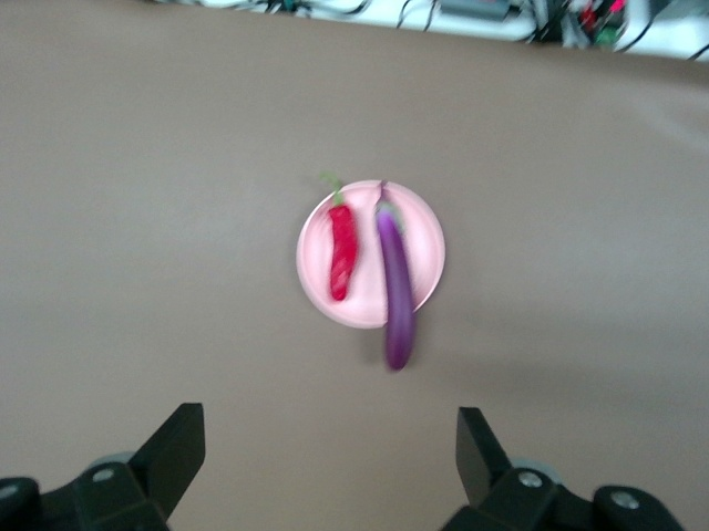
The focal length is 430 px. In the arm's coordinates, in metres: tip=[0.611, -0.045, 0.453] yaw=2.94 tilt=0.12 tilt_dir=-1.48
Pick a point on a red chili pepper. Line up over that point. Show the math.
Red chili pepper: at (346, 246)
Spot straight below the gripper: (362, 324)
Offset right in the picture ≈ -0.019 m
Offset up in the picture ≈ 0.107 m
Picture right, in the arm's axes = (cos(yaw), sin(yaw)) = (cos(2.94), sin(2.94)) = (-0.980, 0.200)
Picture up, in the arm's axes = (-sin(yaw), cos(yaw)) = (-0.200, -0.980)
Move = offset right × picture right + offset up × picture up = -0.019 × (-0.980, 0.200) + 0.107 × (-0.200, -0.980) = (-0.003, -0.109) m
New position = tip + move = (0.611, -0.045) + (-0.003, -0.109) = (0.608, -0.154) m
Length of the move = √((-0.003)² + (-0.109)²) = 0.109 m
Lined up before the move (within 0.02 m)? 0.109 ≥ 0.02, so no
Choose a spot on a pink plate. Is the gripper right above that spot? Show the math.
Pink plate: at (362, 310)
Spot straight below the gripper: (362, 324)
Offset right in the picture ≈ 0.000 m
Offset up in the picture ≈ 0.019 m
Picture right, in the arm's axes = (cos(yaw), sin(yaw)) = (cos(2.94), sin(2.94)) = (-0.980, 0.200)
Picture up, in the arm's axes = (-sin(yaw), cos(yaw)) = (-0.200, -0.980)
Move = offset right × picture right + offset up × picture up = 0.000 × (-0.980, 0.200) + 0.019 × (-0.200, -0.980) = (-0.004, -0.019) m
New position = tip + move = (0.611, -0.045) + (-0.004, -0.019) = (0.607, -0.064) m
Length of the move = √((-0.004)² + (-0.019)²) = 0.019 m
Lined up (within 0.02 m)? 0.019 < 0.02, so yes
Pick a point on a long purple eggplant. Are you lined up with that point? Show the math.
Long purple eggplant: at (400, 293)
Spot straight below the gripper: (362, 324)
Offset right in the picture ≈ 0.049 m
Offset up in the picture ≈ 0.043 m
Picture right, in the arm's axes = (cos(yaw), sin(yaw)) = (cos(2.94), sin(2.94)) = (-0.980, 0.200)
Picture up, in the arm's axes = (-sin(yaw), cos(yaw)) = (-0.200, -0.980)
Move = offset right × picture right + offset up × picture up = 0.049 × (-0.980, 0.200) + 0.043 × (-0.200, -0.980) = (-0.057, -0.032) m
New position = tip + move = (0.611, -0.045) + (-0.057, -0.032) = (0.554, -0.077) m
Length of the move = √((-0.057)² + (-0.032)²) = 0.065 m
Lined up (within 0.02 m)? 0.065 ≥ 0.02, so no
